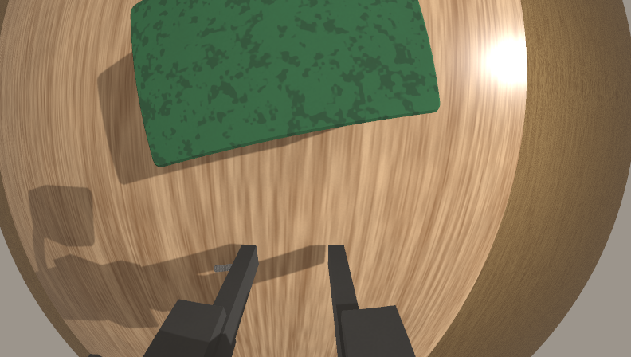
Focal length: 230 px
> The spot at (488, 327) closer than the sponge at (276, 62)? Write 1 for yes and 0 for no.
0
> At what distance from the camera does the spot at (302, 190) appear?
about 4.2 in
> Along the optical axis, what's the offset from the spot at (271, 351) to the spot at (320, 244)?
about -1.2 in
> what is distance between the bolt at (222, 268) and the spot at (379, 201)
about 3.6 in
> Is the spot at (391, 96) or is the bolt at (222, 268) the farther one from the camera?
the bolt at (222, 268)
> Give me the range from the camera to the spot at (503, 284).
about 44.1 in
